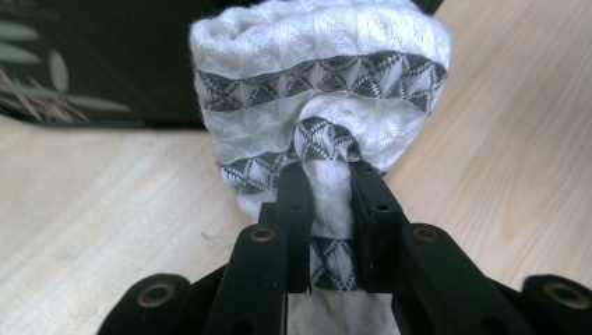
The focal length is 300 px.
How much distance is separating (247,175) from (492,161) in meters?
0.149

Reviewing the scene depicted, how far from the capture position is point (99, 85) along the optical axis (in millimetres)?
108

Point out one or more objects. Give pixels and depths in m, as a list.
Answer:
- bunched cloth (321, 56): 0.066 m

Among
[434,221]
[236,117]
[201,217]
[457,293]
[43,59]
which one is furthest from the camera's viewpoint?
[434,221]

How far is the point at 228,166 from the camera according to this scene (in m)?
0.086

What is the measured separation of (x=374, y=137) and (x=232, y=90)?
0.041 m

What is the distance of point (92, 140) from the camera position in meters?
0.130

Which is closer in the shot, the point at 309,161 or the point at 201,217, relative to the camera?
the point at 309,161

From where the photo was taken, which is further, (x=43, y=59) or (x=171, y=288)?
(x=43, y=59)

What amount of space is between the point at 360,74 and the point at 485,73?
0.526 feet

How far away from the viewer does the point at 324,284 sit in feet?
0.264

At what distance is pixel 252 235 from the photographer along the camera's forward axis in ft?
0.216

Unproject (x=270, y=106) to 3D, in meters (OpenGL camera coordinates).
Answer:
(-0.006, 0.015, -0.074)

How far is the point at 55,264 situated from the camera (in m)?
0.115

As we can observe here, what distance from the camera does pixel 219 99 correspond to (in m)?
0.071

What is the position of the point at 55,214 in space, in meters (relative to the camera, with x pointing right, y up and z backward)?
(-0.096, -0.019, -0.119)

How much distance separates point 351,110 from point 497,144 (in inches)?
5.50

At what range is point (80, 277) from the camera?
0.115 meters
